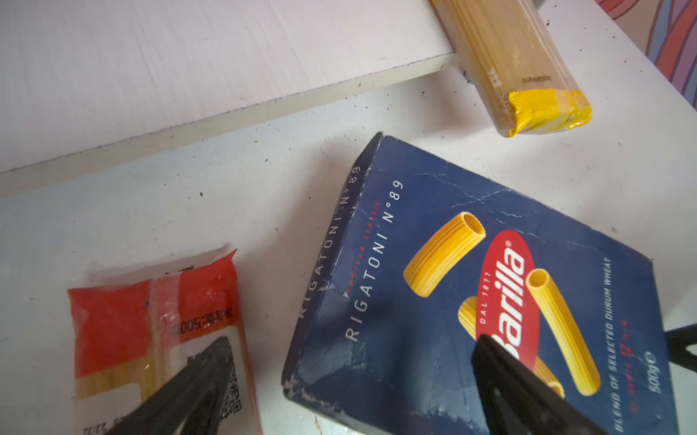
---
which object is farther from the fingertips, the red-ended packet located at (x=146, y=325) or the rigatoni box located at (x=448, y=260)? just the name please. The red-ended packet
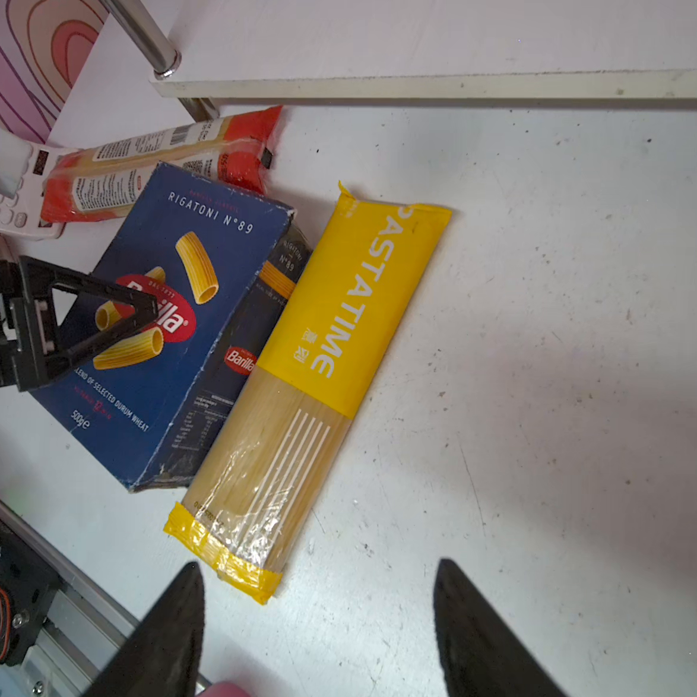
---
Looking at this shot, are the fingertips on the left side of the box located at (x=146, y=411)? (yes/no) No
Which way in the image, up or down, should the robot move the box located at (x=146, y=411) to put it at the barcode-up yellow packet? Down
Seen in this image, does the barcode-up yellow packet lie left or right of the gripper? Left
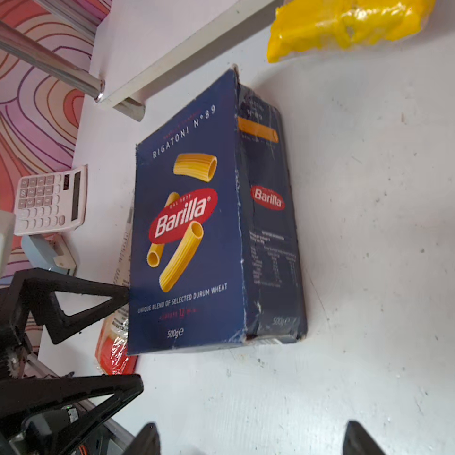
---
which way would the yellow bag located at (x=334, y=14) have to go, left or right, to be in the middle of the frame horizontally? Left
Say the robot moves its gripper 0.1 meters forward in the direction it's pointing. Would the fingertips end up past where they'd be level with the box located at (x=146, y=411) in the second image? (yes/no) No
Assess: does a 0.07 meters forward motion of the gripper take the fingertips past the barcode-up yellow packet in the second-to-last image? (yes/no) No
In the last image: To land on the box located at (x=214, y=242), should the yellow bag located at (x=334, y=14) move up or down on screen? Down
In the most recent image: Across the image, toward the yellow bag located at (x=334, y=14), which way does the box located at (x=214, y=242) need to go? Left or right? Right
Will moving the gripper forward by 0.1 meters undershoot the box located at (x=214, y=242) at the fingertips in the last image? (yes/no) Yes
